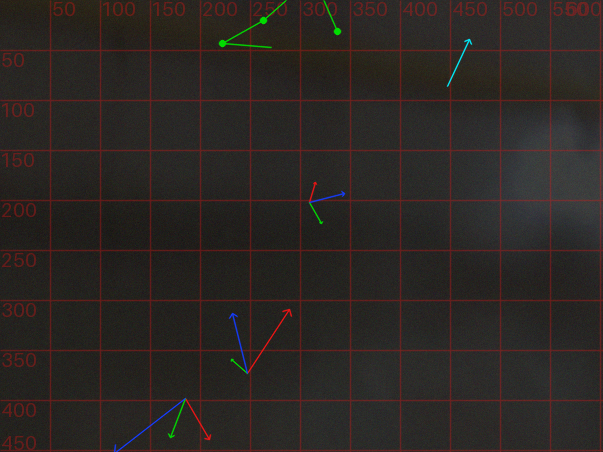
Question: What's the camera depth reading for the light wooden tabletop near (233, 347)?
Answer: 25 centimeters

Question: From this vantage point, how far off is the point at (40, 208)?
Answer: 25 centimeters

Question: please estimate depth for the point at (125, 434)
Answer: 25 centimeters

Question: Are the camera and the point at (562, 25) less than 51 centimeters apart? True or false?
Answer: true

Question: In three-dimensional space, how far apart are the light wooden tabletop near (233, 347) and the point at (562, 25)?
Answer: 9 centimeters

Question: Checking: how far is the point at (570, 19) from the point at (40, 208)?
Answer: 11 centimeters

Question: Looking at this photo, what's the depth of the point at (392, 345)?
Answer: 25 centimeters

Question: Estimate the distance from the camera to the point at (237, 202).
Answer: 25 centimeters

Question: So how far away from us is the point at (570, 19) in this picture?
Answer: 25 centimeters

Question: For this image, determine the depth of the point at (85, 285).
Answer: 25 centimeters

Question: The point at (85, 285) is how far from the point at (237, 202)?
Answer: 3 centimeters

